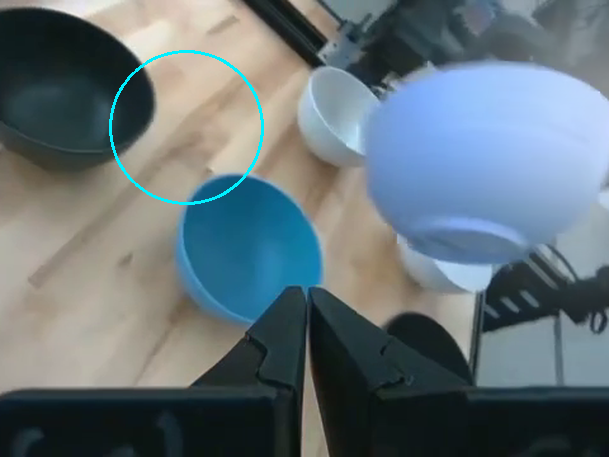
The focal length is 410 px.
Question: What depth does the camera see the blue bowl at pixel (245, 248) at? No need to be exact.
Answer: Depth: 42 centimetres.

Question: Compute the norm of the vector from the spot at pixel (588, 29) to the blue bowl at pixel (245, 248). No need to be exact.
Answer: 33 centimetres

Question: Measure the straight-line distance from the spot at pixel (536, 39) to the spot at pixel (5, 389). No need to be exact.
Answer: Roughly 44 centimetres.

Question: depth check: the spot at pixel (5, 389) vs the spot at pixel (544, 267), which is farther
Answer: Farther: the spot at pixel (544, 267)

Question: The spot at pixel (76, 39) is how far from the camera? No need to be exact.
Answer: Around 36 centimetres.

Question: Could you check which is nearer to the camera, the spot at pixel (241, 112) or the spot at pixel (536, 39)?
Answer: The spot at pixel (536, 39) is closer.

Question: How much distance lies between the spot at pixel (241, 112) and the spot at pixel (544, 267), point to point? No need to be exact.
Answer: Looks like 67 centimetres.

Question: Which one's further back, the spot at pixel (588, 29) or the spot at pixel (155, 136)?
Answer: The spot at pixel (155, 136) is deeper.

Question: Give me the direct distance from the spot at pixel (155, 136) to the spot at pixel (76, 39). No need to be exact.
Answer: Estimated: 12 centimetres.

